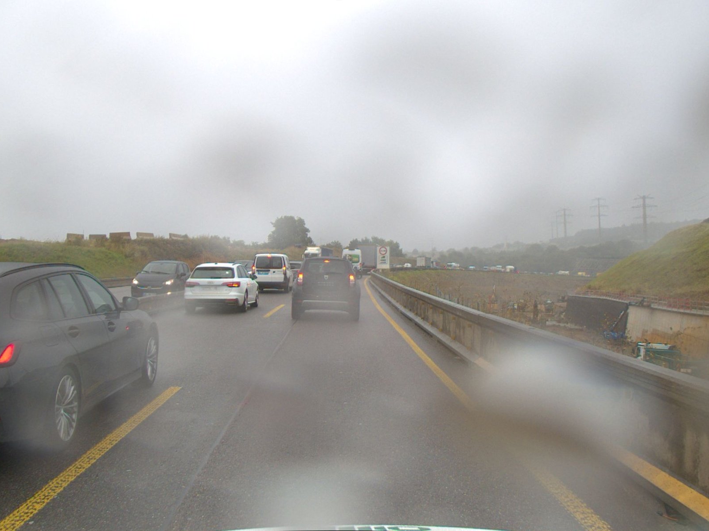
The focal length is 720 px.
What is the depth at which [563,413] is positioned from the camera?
6.69 m

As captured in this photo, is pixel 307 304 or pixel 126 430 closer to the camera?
pixel 126 430

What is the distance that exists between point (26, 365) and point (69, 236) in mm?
69726

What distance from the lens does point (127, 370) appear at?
7.26 meters

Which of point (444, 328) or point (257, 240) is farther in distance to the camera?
point (257, 240)

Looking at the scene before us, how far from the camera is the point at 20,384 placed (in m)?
4.59

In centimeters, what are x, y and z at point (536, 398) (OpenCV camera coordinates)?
(189, 132, 750)

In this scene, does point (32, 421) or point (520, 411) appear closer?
point (32, 421)

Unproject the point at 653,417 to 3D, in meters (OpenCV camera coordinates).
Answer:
(2.09, 1.01, 5.05)

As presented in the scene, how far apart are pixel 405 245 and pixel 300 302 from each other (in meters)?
46.8

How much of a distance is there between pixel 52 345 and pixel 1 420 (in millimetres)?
1026

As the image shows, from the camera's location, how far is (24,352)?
4522 mm

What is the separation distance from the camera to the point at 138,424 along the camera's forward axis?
6.65 meters

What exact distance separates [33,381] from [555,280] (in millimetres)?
5810

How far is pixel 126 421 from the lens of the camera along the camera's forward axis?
21.7 feet

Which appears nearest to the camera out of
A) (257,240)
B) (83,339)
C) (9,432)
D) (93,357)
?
(9,432)

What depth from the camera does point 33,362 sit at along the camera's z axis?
4.82 metres

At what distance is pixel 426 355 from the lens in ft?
39.4

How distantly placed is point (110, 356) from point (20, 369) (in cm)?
201

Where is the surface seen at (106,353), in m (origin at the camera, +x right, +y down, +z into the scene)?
(-2.24, 0.76, 6.41)

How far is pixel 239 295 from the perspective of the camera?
791 inches

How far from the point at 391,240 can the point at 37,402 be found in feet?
198

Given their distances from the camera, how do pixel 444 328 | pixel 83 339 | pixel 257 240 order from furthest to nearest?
pixel 257 240
pixel 444 328
pixel 83 339
